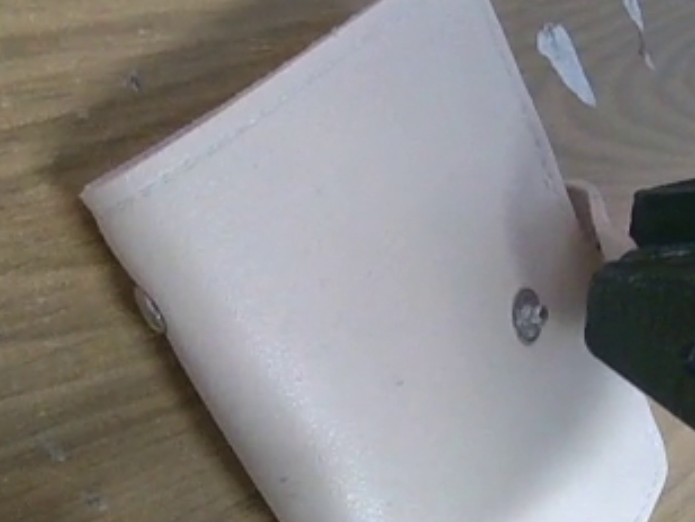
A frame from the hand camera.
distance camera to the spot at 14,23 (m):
0.104
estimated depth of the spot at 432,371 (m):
0.125
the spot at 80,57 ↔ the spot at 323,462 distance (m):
0.058
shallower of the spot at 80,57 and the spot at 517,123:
spot at 80,57
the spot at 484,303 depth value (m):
0.134
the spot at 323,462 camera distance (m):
0.112
